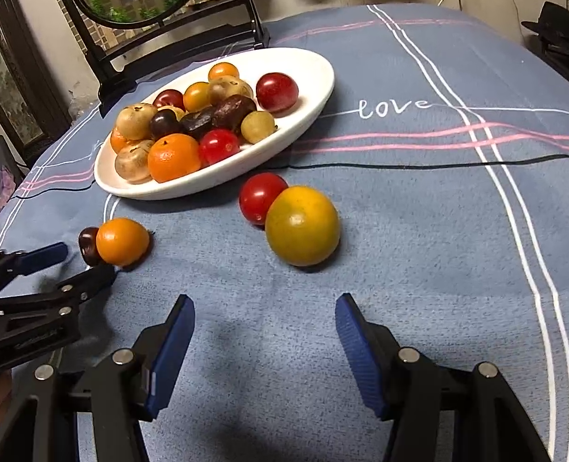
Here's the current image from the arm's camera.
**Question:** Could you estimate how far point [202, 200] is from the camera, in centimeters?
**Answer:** 20.2 centimetres.

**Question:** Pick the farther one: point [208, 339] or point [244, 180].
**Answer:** Point [244, 180].

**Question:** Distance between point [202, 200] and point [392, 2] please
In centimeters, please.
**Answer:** 110.0 centimetres.

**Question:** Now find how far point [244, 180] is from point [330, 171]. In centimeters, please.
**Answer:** 6.2 centimetres.

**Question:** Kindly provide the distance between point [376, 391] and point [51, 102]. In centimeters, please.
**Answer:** 178.8 centimetres.

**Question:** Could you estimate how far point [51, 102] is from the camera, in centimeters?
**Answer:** 105.9 centimetres.

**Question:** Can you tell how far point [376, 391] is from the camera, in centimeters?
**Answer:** 6.9 centimetres.

